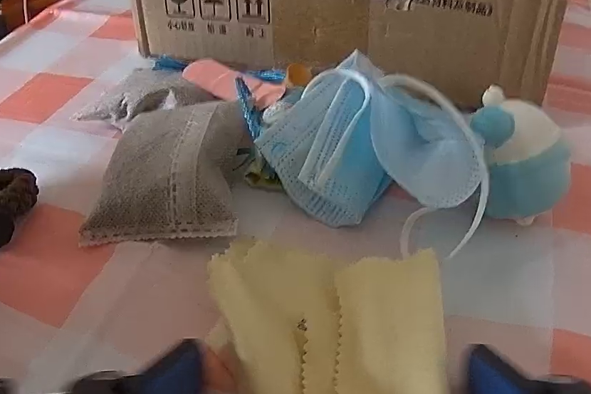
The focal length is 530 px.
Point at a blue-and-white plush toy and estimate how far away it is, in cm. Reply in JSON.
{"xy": [526, 161], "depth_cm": 19.1}
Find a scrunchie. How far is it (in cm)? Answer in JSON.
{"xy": [5, 184], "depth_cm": 20.2}
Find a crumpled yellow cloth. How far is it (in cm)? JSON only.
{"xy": [340, 345], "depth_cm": 14.1}
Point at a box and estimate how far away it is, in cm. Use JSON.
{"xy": [340, 3], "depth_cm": 25.9}
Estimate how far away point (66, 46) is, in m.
0.35
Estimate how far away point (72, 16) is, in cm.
38.3
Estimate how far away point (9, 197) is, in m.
0.20
